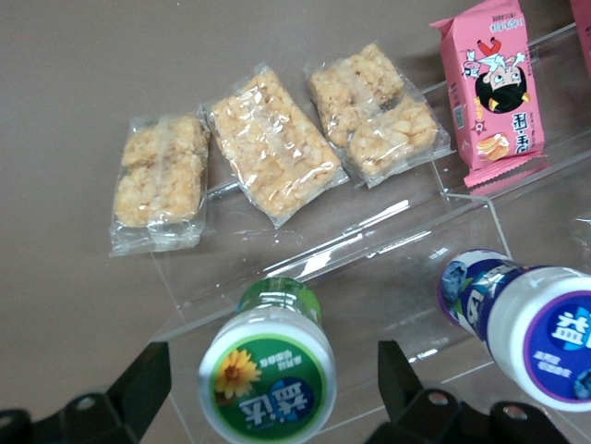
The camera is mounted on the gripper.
Input: If you slide a card upward over the picture from the bottom, which of the snack packs or the blue gum at x=527, y=328 disappears later? Format: JSON
Output: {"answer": "the snack packs"}
Input: Measuring in pixels up from the bottom edge of the photo, is the snack packs at a greater height than the green gum at x=271, y=376? Format: JSON
Output: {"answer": "yes"}
Input: With two side-by-side cameras at this spot, which would have the smaller pixel offset between views: the green gum at x=271, y=376 or the snack packs? Format: JSON
Output: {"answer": "the snack packs"}
Input: To put the blue gum at x=527, y=328 at the image centre by turning the camera, should the camera turn left or right? Format: JSON
Output: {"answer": "right"}
Input: If the blue gum at x=527, y=328 were stacked directly on top of the snack packs, which way would the blue gum at x=527, y=328 have to shift sideways in the image: right or left? Format: JSON
Output: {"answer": "left"}
